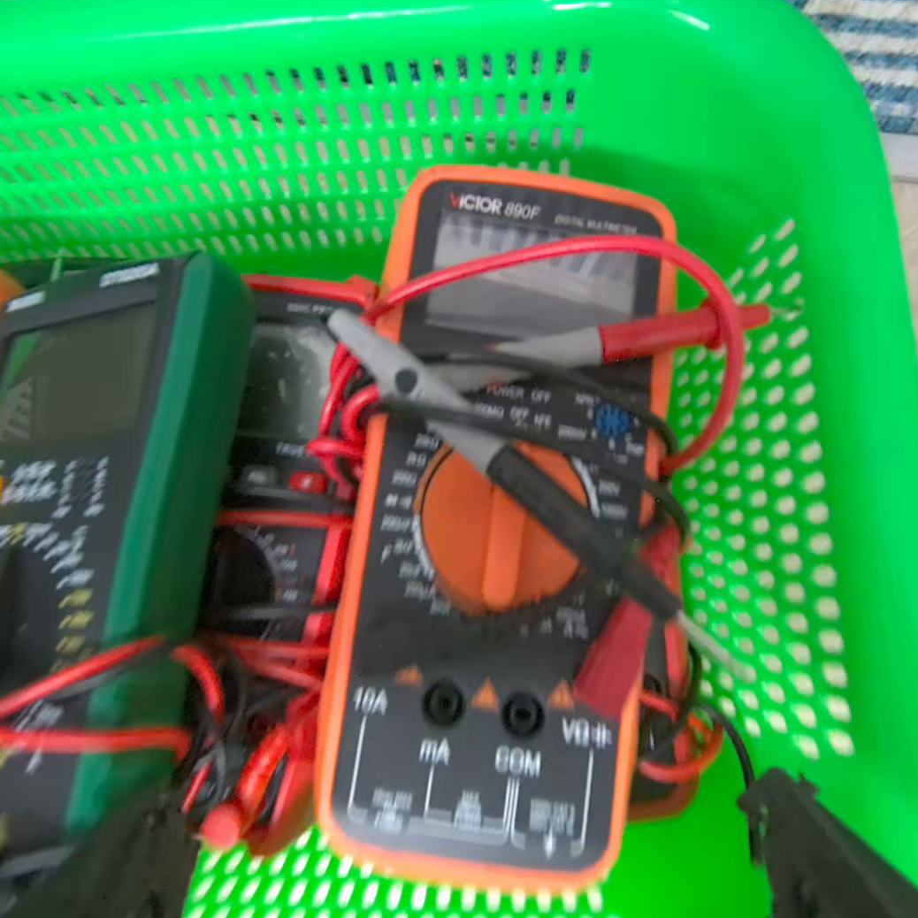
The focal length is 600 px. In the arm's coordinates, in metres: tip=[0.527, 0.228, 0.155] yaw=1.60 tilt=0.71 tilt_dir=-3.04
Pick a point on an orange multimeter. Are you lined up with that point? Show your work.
Orange multimeter: pixel (495, 528)
Going straight down, the gripper lands at: (485, 768)
Error right in the picture: about 0.003 m
Error up in the picture: about 0.052 m
Picture right, in the arm's axes = (cos(yaw), sin(yaw)) = (cos(1.60), sin(1.60)) = (-0.029, 1.000)
Picture up, in the arm's axes = (-sin(yaw), cos(yaw)) = (-1.000, -0.029)
Move = error right * picture right + error up * picture up = 0.003 * (-0.029, 1.000) + 0.052 * (-1.000, -0.029) = (-0.052, 0.001) m
Target = tip + move = (0.527, 0.228) + (-0.052, 0.001) = (0.475, 0.229) m
Length of the move = sqrt((-0.052)^2 + 0.001^2) = 0.052 m
Lined up (within 0.02 m)? 0.052 >= 0.02, so no
